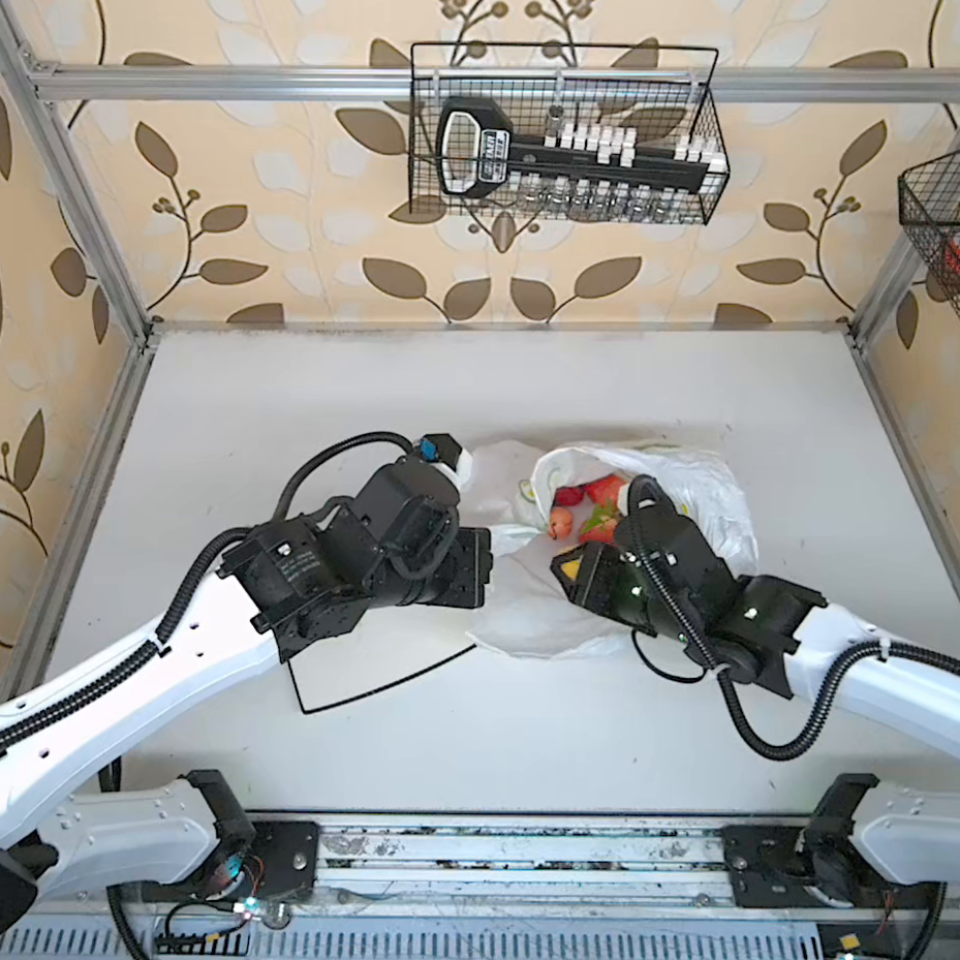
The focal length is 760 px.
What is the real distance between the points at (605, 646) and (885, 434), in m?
0.62
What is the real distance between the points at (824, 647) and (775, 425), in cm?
61.6
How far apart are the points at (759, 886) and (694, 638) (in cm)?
33.7
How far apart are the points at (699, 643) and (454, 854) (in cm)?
37.0
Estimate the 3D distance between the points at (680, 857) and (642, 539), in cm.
37.9
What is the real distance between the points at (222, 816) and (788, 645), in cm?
48.6
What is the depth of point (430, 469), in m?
0.57
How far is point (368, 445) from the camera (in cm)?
70.6
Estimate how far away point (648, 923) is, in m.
0.72
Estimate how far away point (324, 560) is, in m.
0.52
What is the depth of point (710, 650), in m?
0.59
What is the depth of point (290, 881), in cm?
74.1
